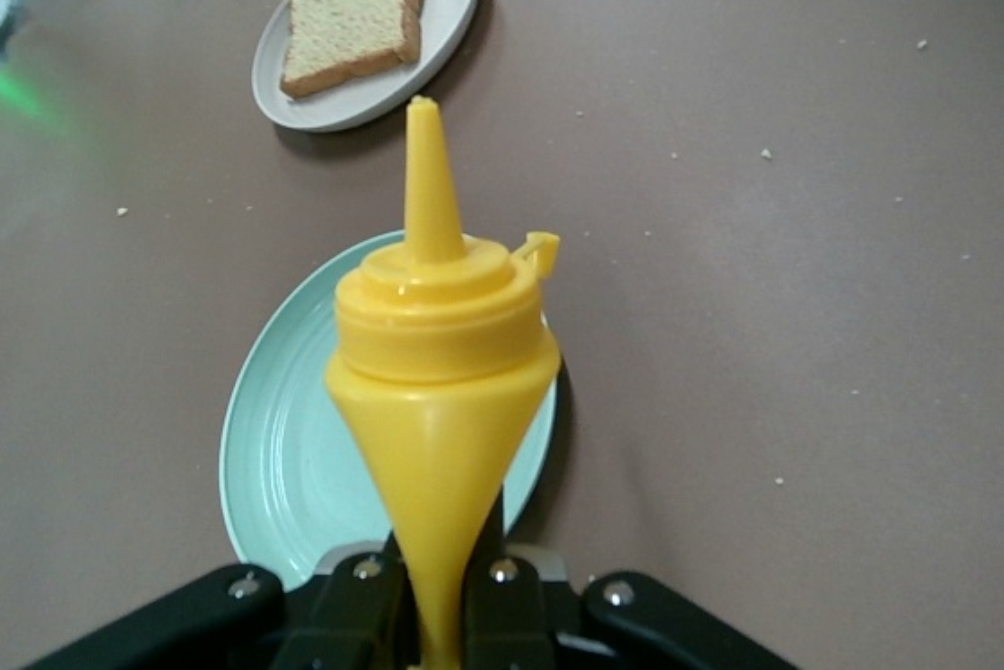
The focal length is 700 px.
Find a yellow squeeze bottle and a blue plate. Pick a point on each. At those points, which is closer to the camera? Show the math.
Yellow squeeze bottle: pixel (442, 367), depth ≈ 11.7 cm
Blue plate: pixel (299, 496), depth ≈ 36.3 cm
Compare the depths: 11.7 < 36.3
Closer: yellow squeeze bottle
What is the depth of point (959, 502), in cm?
24.4
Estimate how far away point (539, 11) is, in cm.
45.8
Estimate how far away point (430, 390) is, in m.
0.12
